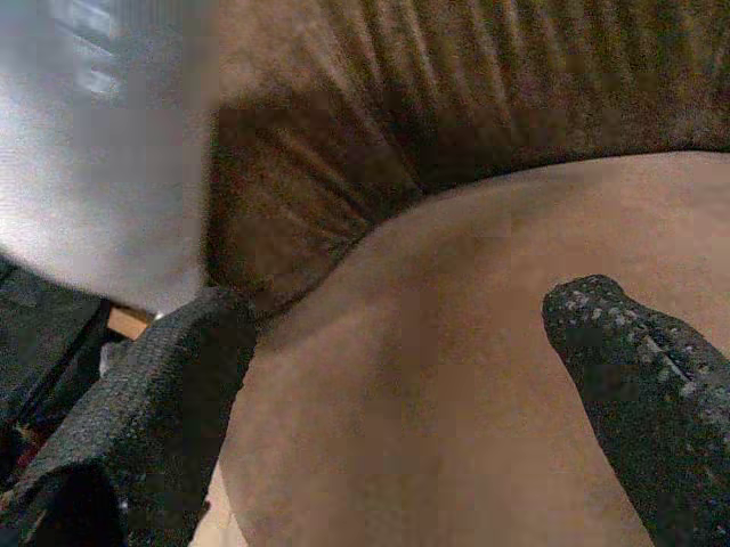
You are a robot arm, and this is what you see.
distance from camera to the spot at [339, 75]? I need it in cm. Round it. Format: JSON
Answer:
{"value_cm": 51}
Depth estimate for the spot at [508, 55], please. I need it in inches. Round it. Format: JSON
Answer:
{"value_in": 18}
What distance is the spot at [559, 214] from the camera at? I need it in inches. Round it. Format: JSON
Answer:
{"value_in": 18}
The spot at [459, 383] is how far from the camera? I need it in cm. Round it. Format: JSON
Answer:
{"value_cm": 36}
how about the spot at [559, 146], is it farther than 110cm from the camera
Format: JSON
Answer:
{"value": false}
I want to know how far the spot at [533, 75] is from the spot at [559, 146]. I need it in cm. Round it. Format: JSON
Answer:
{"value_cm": 8}
